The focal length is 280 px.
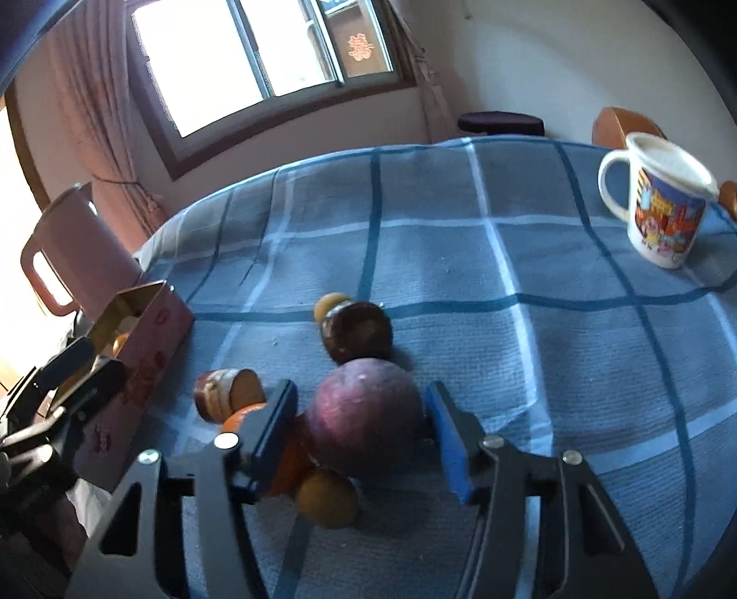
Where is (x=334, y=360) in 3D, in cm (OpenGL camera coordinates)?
(-1.4, -2.5, -15.6)

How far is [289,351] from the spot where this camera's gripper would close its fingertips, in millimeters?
75

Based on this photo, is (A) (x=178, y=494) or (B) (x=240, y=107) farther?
(B) (x=240, y=107)

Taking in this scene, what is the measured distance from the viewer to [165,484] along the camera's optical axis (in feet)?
0.180

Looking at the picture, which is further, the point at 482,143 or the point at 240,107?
the point at 240,107

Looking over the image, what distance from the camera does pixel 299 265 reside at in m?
0.249

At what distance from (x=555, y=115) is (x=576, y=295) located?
233.5 cm

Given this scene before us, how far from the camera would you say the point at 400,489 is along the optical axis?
109 mm

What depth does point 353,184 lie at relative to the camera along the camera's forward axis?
0.915ft

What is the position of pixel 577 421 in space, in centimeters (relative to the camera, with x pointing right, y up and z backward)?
(10.5, -5.1, -9.9)

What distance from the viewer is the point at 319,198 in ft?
0.948

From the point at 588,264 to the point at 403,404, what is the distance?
190 mm

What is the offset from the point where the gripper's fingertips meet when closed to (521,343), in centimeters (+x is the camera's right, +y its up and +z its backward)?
(8.6, 2.2, -0.5)

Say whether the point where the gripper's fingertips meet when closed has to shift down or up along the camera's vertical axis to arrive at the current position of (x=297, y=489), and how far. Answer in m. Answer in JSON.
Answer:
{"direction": "down", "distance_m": 0.037}

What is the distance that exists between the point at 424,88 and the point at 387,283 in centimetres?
231.0

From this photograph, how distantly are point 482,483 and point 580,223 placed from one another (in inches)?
10.09

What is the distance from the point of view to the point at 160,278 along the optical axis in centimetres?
34.5

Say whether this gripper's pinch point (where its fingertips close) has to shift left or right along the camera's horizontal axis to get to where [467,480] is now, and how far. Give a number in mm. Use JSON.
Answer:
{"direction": "right", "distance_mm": 29}

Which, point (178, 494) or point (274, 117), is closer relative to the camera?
point (178, 494)

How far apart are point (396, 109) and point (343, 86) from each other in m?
0.464

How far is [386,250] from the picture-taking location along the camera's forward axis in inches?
9.03

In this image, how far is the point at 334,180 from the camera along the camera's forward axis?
0.287m

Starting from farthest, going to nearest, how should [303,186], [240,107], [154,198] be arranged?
[240,107] → [154,198] → [303,186]

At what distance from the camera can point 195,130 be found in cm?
90.6

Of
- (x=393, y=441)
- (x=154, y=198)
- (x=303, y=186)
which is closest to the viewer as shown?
(x=393, y=441)

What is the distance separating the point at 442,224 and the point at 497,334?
0.422ft

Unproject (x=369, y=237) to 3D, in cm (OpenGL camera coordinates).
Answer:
(0.9, 7.0, -24.6)
